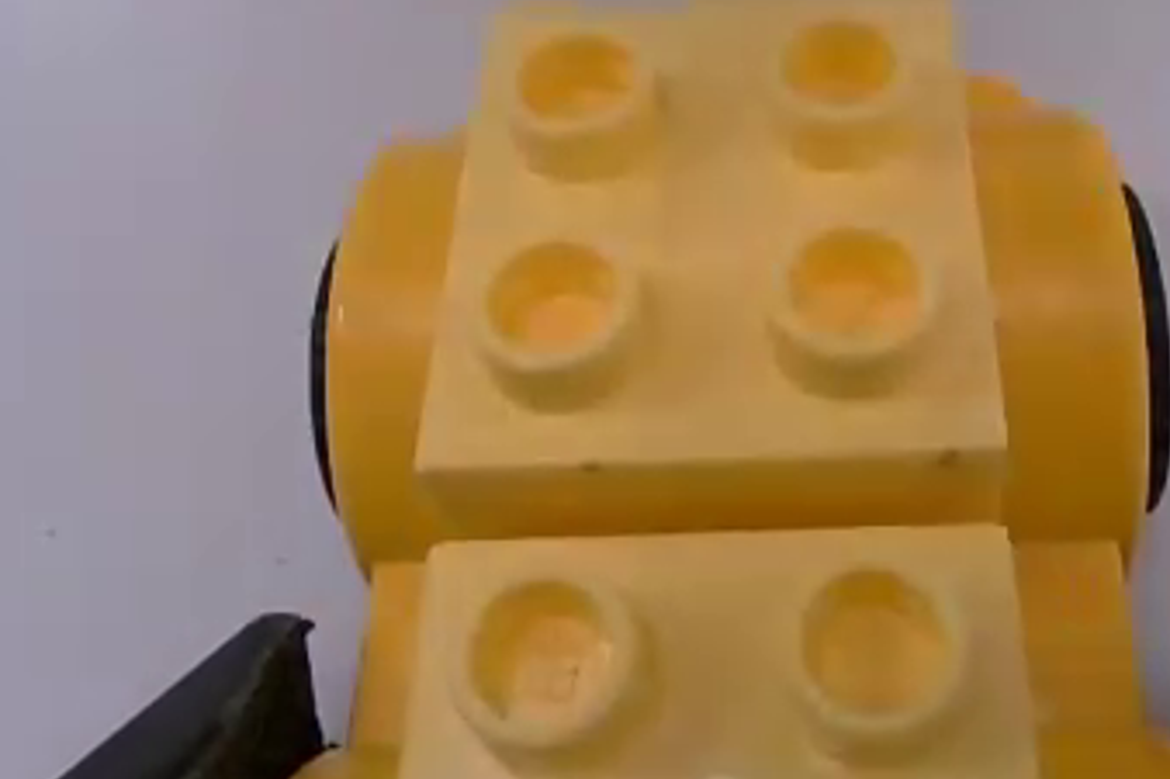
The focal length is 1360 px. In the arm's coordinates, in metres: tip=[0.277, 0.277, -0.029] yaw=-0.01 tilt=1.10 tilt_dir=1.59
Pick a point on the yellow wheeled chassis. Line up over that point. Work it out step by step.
Yellow wheeled chassis: pixel (718, 354)
Spot straight below the gripper: (758, 693)
Error right in the picture ≈ 0.000 m
Error up in the picture ≈ 0.008 m
Picture right, in the arm's axes = (cos(yaw), sin(yaw)) = (cos(-0.01), sin(-0.01)) = (1.000, -0.010)
Picture up, in the arm's axes = (-sin(yaw), cos(yaw)) = (0.010, 1.000)
Move = error right × picture right + error up × picture up = 0.000 × (1.000, -0.010) + 0.008 × (0.010, 1.000) = (0.000, 0.008) m
Target = tip + move = (0.277, 0.277) + (0.000, 0.008) = (0.277, 0.285) m
Length of the move = √(0.000² + 0.008²) = 0.008 m
Already lined up (within 0.02 m)? 0.008 < 0.02, so yes
